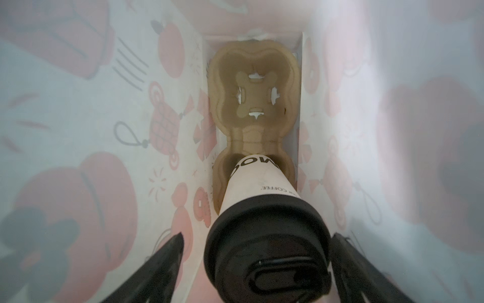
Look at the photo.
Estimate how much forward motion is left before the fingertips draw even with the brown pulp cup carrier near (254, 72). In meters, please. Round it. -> 0.16 m from the fingertips.
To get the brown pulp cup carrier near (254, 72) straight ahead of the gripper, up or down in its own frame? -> Go up.
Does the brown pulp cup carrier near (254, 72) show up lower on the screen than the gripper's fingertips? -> No.
